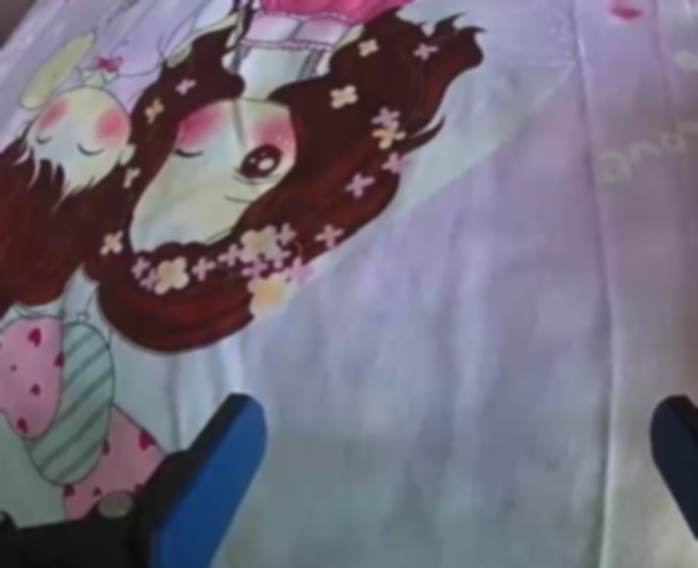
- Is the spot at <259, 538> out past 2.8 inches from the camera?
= yes
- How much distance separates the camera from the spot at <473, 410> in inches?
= 6.0
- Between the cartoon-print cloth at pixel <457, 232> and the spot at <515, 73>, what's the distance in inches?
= 3.3
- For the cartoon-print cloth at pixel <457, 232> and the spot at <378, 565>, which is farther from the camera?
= cartoon-print cloth at pixel <457, 232>
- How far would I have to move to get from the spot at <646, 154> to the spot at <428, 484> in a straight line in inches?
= 5.9
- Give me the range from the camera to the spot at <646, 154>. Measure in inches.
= 6.6
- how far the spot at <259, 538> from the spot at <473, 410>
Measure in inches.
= 3.4
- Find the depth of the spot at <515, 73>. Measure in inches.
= 7.8
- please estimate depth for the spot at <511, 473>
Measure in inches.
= 5.6
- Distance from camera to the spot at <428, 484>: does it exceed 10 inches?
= no
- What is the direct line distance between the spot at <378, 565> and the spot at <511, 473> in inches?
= 2.1
